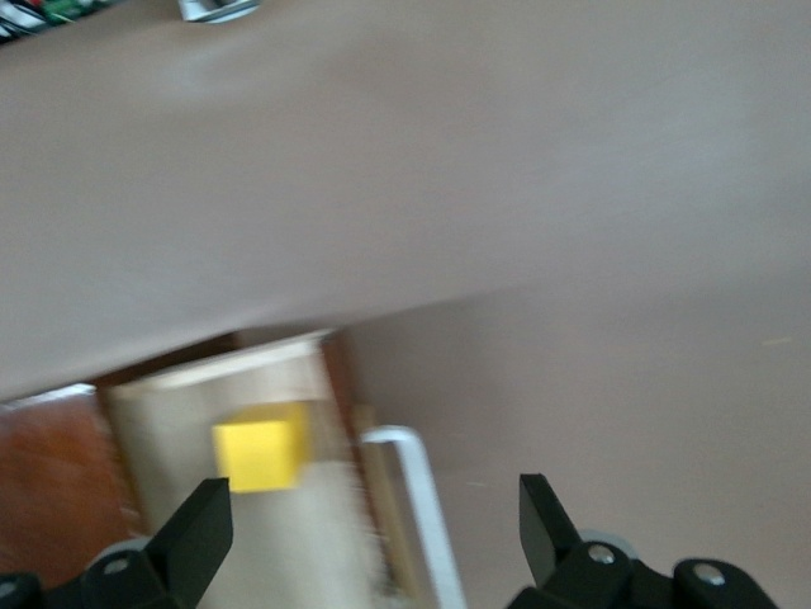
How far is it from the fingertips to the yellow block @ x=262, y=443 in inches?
8.1 in

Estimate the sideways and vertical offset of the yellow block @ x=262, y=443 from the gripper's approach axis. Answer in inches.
left by 3.5 in / down by 2.2 in

